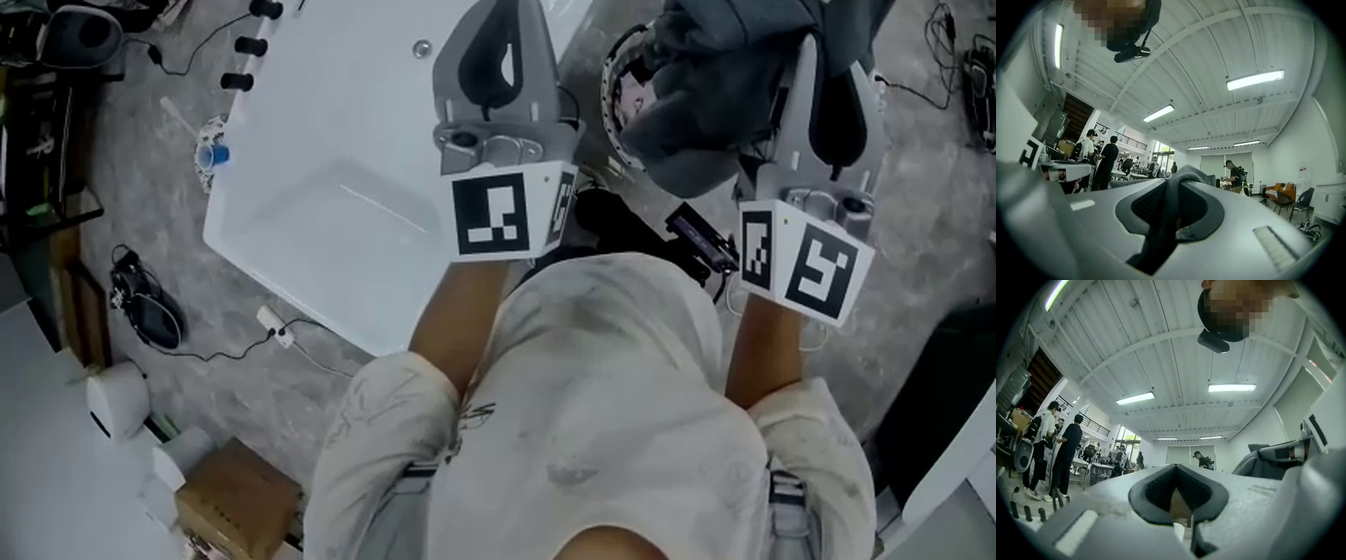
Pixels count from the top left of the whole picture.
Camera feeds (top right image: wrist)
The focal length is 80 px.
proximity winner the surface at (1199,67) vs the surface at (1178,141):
the surface at (1199,67)
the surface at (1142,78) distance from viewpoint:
1.5m
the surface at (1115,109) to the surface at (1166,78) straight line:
2.3m
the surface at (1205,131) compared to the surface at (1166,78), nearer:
the surface at (1166,78)
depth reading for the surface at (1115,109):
2.6m
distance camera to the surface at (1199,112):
2.3m
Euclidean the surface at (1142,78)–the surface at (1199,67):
1.2m
